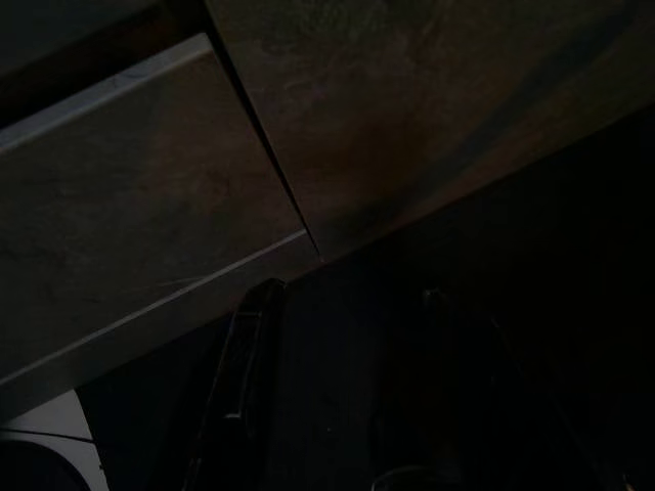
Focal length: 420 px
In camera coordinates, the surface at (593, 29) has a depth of 24.5 cm.
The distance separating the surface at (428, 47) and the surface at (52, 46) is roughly 13.9 cm.
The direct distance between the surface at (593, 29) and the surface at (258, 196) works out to 22.2 cm.
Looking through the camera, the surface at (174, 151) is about 16.1 cm away.
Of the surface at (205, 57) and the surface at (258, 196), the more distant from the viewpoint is the surface at (258, 196).
